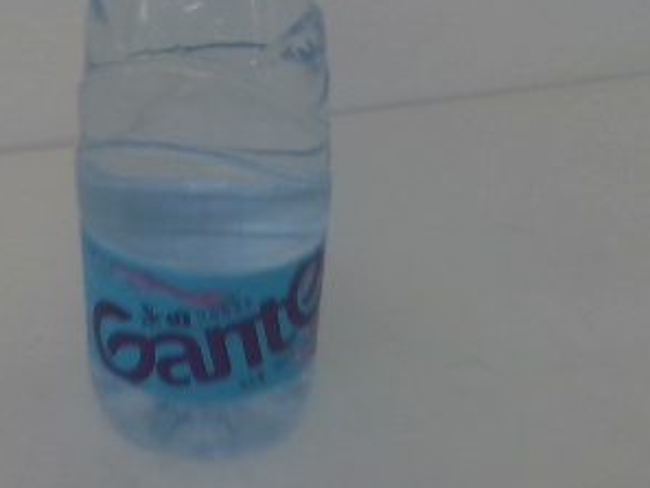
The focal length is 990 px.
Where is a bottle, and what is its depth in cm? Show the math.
Location: (202, 281)
Edges: (79, 214), (329, 214)
Apparent size = 329 - 79 = 250 px
Actual size ≈ 6.3 cm
Depth = focal length · actual size / apparent size = 990 · 6.3 / 250 = 24.9 cm
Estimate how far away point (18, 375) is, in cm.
30.2
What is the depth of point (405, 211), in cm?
41.7
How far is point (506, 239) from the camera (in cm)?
40.4
